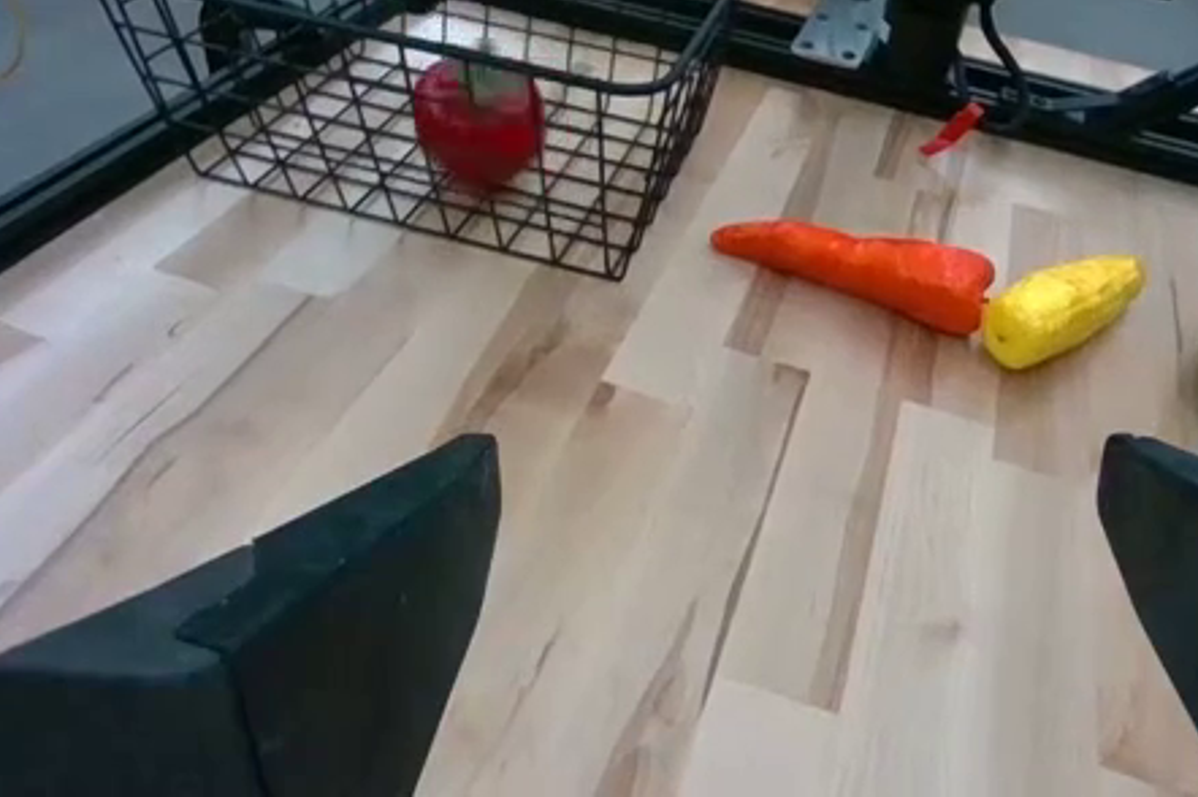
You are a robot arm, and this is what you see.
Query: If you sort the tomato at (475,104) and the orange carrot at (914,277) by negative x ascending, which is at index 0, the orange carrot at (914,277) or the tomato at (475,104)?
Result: The orange carrot
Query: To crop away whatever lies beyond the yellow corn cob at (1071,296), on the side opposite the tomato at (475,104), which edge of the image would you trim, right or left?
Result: Right
